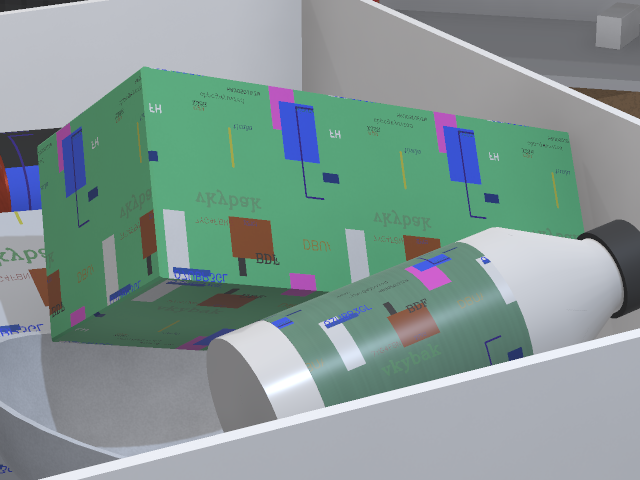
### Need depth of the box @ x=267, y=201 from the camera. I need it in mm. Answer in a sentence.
In camera coordinates, the box @ x=267, y=201 has a depth of 625 millimetres.

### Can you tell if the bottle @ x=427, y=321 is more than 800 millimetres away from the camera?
No

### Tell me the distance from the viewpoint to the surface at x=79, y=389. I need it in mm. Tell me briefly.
The depth at the surface at x=79, y=389 is 662 millimetres.

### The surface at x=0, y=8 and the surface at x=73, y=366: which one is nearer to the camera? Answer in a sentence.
For the surface at x=0, y=8 versus the surface at x=73, y=366, closer to the camera is the surface at x=73, y=366.

